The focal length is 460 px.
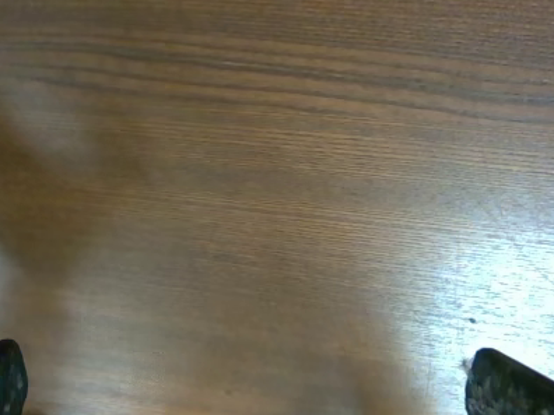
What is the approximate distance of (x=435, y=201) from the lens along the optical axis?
0.919 ft

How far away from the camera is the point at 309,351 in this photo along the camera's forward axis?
338mm

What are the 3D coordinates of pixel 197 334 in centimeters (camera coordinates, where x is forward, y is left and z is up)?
(34.5, 6.1, -9.7)

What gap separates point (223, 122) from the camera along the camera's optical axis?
27.5 cm

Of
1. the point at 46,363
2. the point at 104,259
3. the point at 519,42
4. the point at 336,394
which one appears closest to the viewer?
the point at 519,42

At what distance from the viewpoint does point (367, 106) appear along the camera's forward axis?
262 mm

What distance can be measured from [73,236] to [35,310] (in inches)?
3.34

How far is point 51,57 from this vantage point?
0.271 m

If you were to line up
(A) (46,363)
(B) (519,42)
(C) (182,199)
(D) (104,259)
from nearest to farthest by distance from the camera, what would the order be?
(B) (519,42) < (C) (182,199) < (D) (104,259) < (A) (46,363)

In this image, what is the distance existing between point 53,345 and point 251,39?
0.968ft

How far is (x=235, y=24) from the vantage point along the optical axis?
0.825 ft

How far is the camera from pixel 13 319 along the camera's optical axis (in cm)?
36.3

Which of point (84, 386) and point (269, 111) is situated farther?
point (84, 386)

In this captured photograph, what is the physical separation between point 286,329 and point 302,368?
0.037 m

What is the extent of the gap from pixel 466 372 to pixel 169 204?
0.238 meters

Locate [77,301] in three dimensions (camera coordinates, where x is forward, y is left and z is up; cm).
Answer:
(34.6, 15.6, -7.3)

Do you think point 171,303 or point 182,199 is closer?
point 182,199

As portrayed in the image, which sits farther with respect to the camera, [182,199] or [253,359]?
[253,359]

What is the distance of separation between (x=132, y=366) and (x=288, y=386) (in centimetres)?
12.9

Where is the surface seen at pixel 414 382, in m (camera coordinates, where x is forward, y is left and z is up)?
(0.337, -0.100, -0.127)

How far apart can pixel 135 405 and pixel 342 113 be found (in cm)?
30.1

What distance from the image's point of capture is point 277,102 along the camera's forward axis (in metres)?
0.267

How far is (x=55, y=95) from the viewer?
28.0 cm
